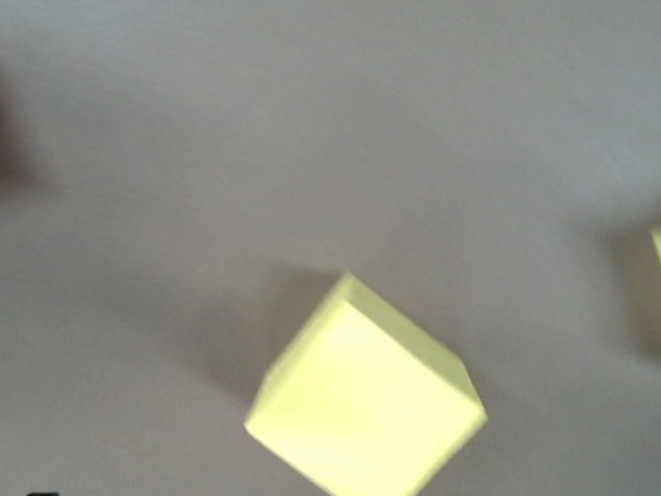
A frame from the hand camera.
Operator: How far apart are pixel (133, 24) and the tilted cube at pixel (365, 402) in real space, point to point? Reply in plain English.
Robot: Roughly 17.9cm.
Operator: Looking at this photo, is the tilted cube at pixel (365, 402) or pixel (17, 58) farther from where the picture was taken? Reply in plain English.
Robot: I think pixel (17, 58).
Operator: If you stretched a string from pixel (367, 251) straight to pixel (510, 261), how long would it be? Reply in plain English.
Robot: It's about 5.9cm.
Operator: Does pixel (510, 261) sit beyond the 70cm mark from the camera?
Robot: no
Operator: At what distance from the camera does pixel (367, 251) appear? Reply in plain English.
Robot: It's 27.8cm away.
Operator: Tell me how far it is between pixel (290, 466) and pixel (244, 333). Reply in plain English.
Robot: About 6.6cm, straight-line.
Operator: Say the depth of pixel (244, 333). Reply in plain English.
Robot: 28.6cm, roughly.
